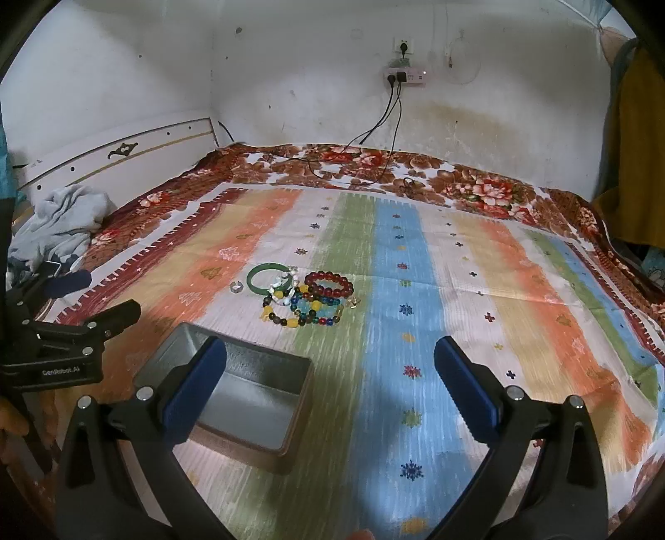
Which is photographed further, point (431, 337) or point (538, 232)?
point (538, 232)

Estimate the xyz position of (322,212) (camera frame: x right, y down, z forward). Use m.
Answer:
(-0.026, -0.143, 0.639)

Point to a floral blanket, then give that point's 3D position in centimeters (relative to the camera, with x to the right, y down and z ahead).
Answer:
(478,187), at (57.7, -32.4, 85.8)

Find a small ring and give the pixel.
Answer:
(236, 286)

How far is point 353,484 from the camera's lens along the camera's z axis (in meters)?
0.161

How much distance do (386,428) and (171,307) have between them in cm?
33.0

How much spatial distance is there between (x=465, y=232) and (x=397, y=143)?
2.111 ft

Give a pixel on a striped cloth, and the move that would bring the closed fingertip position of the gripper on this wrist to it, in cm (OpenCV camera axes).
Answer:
(416,290), offset (13.6, 0.0, 27.3)

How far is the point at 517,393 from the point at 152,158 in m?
1.190

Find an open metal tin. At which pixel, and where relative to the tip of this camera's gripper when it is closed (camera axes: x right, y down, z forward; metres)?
(245, 394), offset (-0.093, 0.096, 0.104)

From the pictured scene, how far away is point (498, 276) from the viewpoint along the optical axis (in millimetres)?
444

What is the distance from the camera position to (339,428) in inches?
8.37

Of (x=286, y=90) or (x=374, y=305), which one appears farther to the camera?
(x=286, y=90)

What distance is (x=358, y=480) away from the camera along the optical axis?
0.535ft

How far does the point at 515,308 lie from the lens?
36.6 cm

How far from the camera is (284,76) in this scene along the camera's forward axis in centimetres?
95.5

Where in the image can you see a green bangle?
[268, 278]

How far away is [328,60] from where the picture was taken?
877mm

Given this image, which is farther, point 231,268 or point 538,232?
point 538,232

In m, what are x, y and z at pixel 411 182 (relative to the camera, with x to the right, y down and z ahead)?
(0.301, -0.330, 0.902)

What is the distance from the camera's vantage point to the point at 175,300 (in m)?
0.340

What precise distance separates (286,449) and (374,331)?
213 millimetres
